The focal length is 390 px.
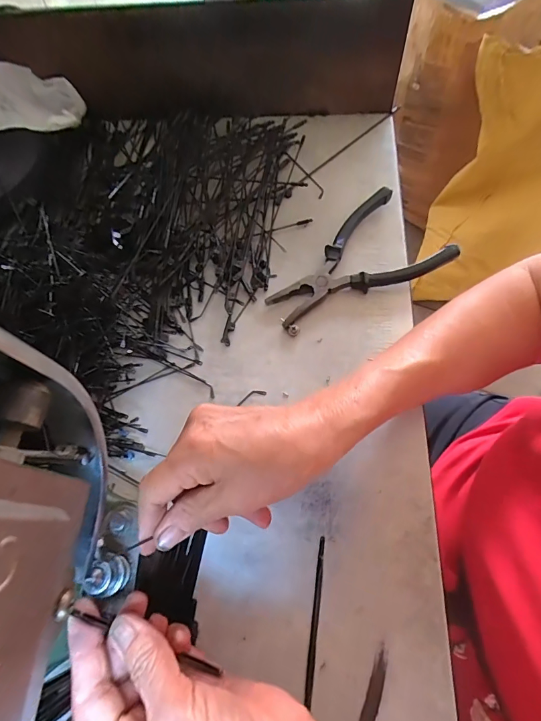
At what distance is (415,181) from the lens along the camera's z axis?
1.218 metres

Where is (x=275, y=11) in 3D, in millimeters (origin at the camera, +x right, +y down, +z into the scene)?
(5, -365, 406)

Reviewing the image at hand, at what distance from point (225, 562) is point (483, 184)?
3.660 feet

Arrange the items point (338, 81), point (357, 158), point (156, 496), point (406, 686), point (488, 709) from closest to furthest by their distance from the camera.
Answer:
point (156, 496) → point (406, 686) → point (488, 709) → point (357, 158) → point (338, 81)

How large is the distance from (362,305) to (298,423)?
0.174m

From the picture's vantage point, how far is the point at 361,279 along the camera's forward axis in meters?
0.356

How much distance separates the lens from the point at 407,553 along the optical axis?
275 mm

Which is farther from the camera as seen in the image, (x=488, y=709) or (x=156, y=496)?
(x=488, y=709)

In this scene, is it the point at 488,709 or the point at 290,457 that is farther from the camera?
the point at 488,709

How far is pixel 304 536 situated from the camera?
0.928ft

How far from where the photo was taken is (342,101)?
0.514 metres

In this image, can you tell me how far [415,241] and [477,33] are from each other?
679 millimetres

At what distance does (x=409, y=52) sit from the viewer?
2.661 feet

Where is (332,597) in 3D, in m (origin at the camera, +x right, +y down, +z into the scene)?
(0.043, 0.163, 0.266)

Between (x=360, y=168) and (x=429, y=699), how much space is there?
46.5 cm

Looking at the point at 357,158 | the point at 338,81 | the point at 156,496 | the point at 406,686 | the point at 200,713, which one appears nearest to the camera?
the point at 200,713

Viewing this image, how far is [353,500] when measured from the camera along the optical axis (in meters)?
0.292

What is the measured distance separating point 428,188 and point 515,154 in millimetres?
356

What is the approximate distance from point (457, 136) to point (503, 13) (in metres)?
0.301

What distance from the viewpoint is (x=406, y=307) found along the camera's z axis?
356mm

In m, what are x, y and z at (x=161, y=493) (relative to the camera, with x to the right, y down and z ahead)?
(-0.062, 0.075, 0.220)

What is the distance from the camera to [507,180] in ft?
3.177

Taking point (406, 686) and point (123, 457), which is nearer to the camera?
point (406, 686)
